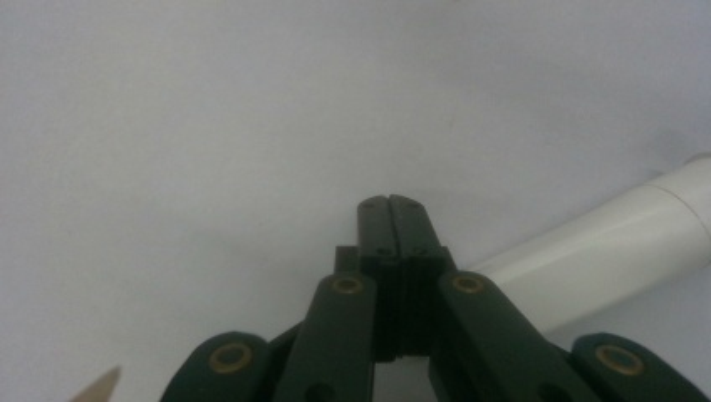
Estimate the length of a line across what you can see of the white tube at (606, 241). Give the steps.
Actual size ≈ 2.7 cm
Edges: (592, 211), (632, 295)
Size in the image = √((632 − 592)² + (295 − 211)²) = 93 px
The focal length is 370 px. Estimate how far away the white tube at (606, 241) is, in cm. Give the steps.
Distance from the camera = focal length × actual size ÷ size in the image = 370 × 2.7 ÷ 93 = 10.7 cm
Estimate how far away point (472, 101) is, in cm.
11.8
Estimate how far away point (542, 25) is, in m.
0.12
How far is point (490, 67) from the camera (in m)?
0.12
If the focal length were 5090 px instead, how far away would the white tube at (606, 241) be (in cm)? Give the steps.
Distance from the camera = focal length × actual size ÷ size in the image = 5090 × 2.7 ÷ 93 = 147.8 cm
